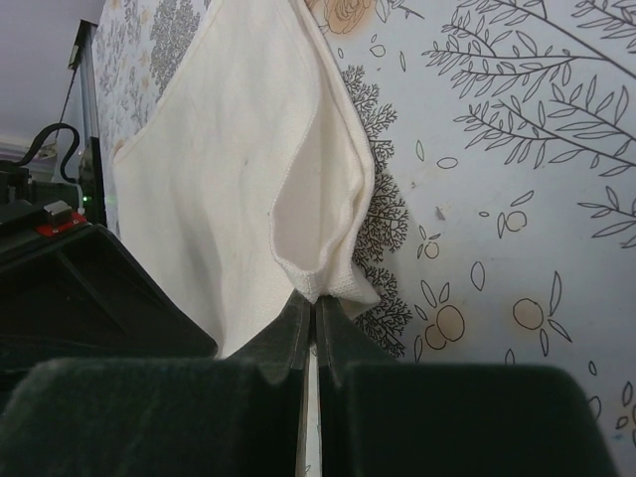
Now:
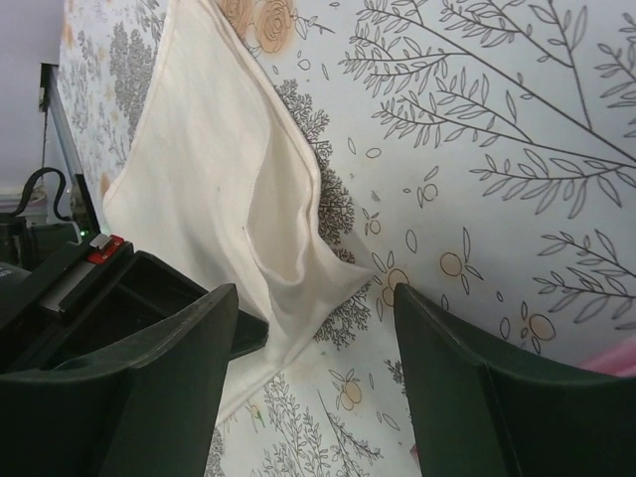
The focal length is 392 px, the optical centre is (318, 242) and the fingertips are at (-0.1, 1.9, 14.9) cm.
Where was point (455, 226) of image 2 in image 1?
[544, 267]
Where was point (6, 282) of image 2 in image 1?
out of view
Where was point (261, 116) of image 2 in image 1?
[313, 86]
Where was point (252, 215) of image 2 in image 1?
[282, 197]
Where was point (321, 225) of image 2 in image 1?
[362, 236]
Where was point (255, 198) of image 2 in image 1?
[289, 179]
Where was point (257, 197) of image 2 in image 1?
[292, 178]
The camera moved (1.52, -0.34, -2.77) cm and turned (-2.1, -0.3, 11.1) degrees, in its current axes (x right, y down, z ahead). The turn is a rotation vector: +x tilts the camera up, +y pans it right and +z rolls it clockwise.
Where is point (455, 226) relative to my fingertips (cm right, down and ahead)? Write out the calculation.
Same point in image 1: (544, 267)
Lens distortion: small
With the camera's turn undone = (544, 267) rotated by (2.1, 0.3, -11.1) degrees = (546, 208)
Parallax in x = 546 - 455 = 91 px
Pixels from centre = 546 - 318 = 228 px
Depth = (focal length · move right - pixels from centre · move ahead) / parallax = (392 · 1.52 - 228 · (-2.77)) / 91 = (595.84 - (-631.56)) / 91 = 1227.4 / 91 = 13.5 cm
Right of the camera = (x - centre x) · depth / focal length = (455 - 318) · 13.5 / 392 = 4.7 cm
Down from the camera = (y - centre y) · depth / focal length = (226 - 242) · 13.5 / 392 = -0.6 cm
Offset = (right, down, depth) - fingertips = (4.7, -0.6, 13.5) - (-0.1, 1.9, 14.9) = (4.8, -2.5, -1.4) cm
If I closed now, would that point be between the fingertips? no
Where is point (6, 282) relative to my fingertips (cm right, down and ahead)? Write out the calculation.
Same point in image 1: out of view, so can't triangulate
Depth by eye ≈ 16.9 cm
Right of the camera ≈ -13.7 cm
Down from the camera ≈ 1.7 cm
Offset = (right, down, depth) - fingertips = (-13.7, 1.7, 16.9) - (-0.1, 1.9, 14.9) = (-13.6, -0.2, 2.0) cm
If I closed now, would that point be between the fingertips? no
